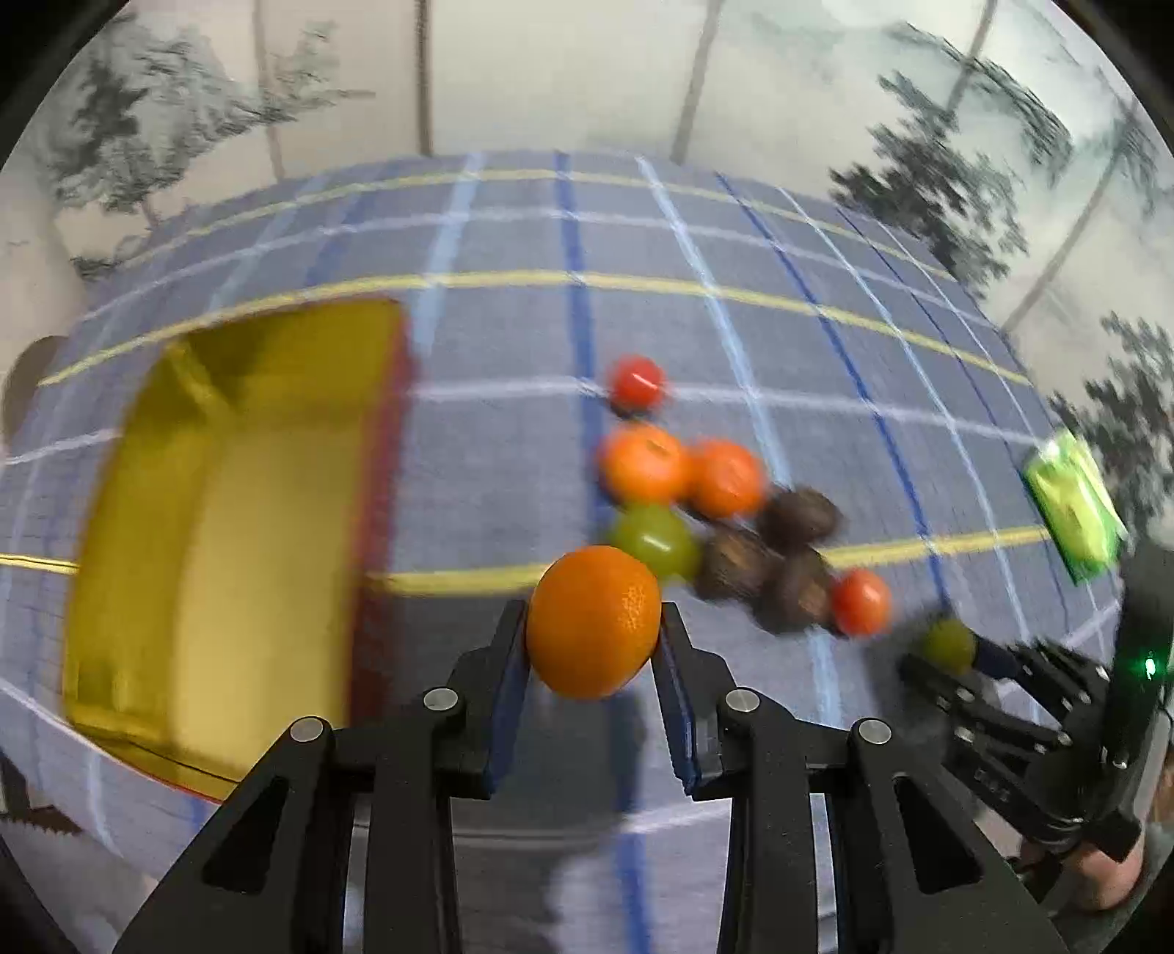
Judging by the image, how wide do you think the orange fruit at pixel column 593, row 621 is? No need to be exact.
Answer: 3 centimeters
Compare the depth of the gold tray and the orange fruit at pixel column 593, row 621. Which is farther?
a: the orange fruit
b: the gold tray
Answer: b
